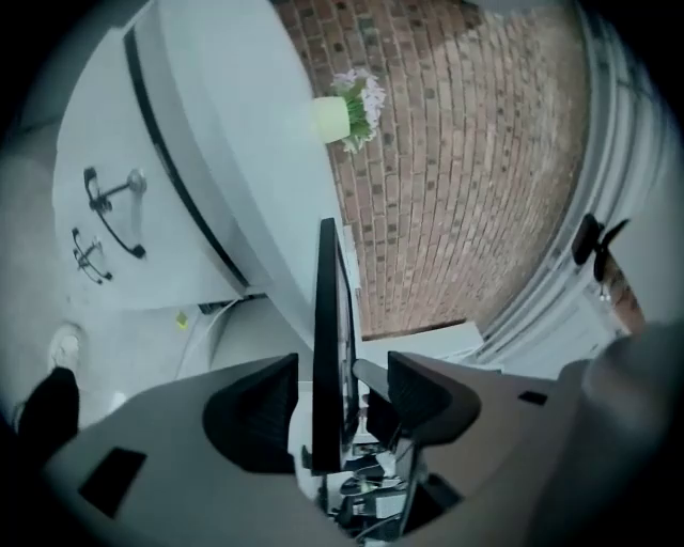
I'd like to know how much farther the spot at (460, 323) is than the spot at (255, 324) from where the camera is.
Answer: 79.8 centimeters
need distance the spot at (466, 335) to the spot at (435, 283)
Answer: 82.1 centimeters
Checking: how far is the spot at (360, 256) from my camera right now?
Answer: 84.9 centimeters
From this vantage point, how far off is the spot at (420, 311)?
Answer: 125.9 centimeters
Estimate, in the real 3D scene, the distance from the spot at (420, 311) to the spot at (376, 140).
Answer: 124.0 centimeters
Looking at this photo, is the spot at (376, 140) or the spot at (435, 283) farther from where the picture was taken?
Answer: the spot at (435, 283)
